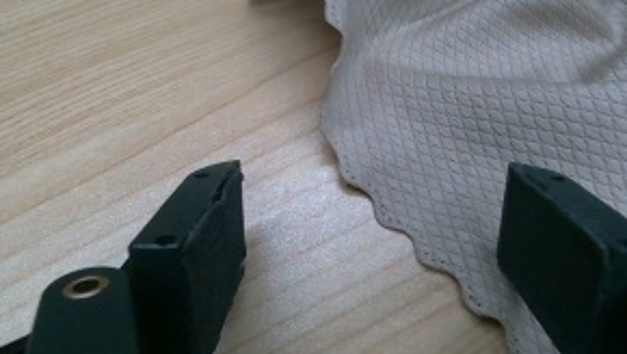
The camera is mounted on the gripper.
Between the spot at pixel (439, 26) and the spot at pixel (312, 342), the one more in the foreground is the spot at pixel (312, 342).
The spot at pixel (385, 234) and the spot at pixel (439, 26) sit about 7.2 centimetres from each other.
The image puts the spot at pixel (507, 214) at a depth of 8.7 centimetres.
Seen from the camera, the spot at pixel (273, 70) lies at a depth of 13.5 centimetres.
